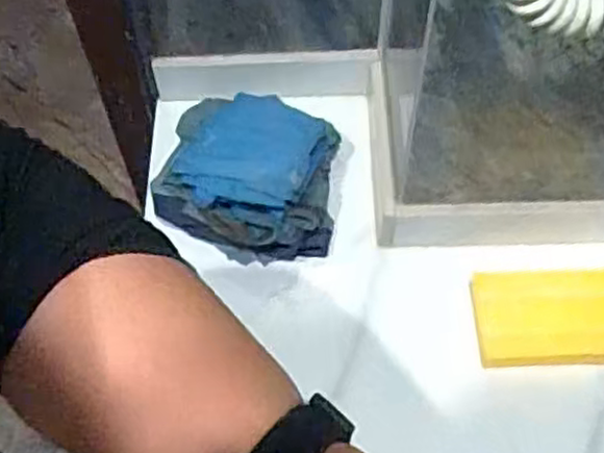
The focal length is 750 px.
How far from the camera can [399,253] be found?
2.082 ft

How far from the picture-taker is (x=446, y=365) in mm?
580

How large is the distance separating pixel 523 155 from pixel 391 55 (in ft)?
0.568

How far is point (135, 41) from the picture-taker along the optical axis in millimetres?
645

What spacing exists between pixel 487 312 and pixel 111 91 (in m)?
0.395

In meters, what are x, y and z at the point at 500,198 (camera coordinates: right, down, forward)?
(0.152, -0.022, 0.581)

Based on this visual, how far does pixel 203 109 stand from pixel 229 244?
0.125m

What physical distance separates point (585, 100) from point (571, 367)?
201mm

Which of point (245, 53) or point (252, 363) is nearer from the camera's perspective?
point (252, 363)

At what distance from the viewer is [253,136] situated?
23.30 inches

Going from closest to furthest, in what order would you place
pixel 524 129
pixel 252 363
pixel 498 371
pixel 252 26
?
pixel 252 363
pixel 524 129
pixel 498 371
pixel 252 26

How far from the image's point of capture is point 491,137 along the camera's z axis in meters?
0.522

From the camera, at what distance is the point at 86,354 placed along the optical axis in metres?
0.283

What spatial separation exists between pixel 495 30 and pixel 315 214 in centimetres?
21.9

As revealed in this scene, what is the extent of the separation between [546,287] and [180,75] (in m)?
0.361

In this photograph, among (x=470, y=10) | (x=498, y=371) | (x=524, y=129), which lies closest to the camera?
(x=470, y=10)

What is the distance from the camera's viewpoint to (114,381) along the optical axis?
282 millimetres

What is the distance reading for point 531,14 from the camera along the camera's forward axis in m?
0.356

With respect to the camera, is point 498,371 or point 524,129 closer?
point 524,129

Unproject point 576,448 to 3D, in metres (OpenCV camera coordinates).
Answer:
(0.191, 0.154, 0.537)

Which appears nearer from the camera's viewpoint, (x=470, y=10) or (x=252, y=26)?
(x=470, y=10)

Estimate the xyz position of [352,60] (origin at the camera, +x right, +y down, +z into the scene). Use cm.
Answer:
(4.5, -14.7, 66.6)

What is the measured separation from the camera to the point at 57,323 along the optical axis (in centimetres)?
28.3
